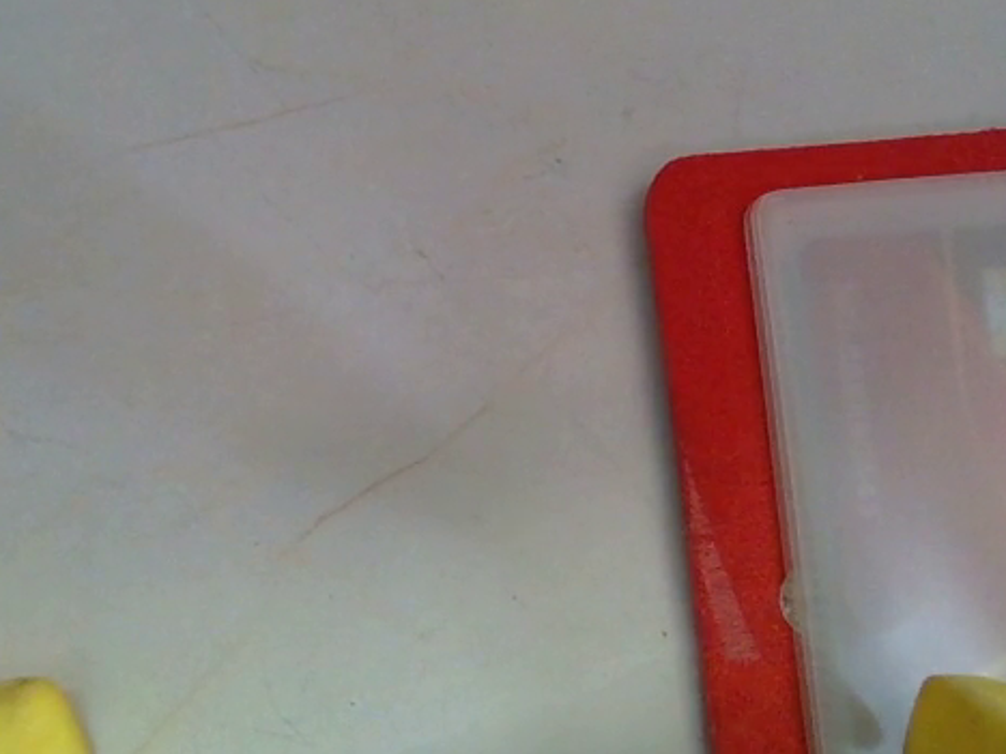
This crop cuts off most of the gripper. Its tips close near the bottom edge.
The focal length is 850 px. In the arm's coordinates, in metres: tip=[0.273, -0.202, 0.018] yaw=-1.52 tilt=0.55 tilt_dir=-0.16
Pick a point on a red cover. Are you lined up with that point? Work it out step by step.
Red cover: at (703, 196)
Going straight down, the gripper lands at: (476, 711)
Error right in the image ≈ 0.029 m
Error up in the image ≈ 0.062 m
Image right, in the arm's axes = (cos(yaw), sin(yaw)) = (cos(-1.52), sin(-1.52)) = (0.051, -0.999)
Image up, in the arm's axes = (-sin(yaw), cos(yaw)) = (0.999, 0.051)
Move = error right × image right + error up × image up = 0.029 × (0.051, -0.999) + 0.062 × (0.999, 0.051) = (0.063, -0.026) m
New position = tip + move = (0.273, -0.202) + (0.063, -0.026) = (0.336, -0.228) m
Distance to move = √(0.063² + (-0.026)²) = 0.068 m
Lined up (within 0.02 m)? 0.068 ≥ 0.02, so no
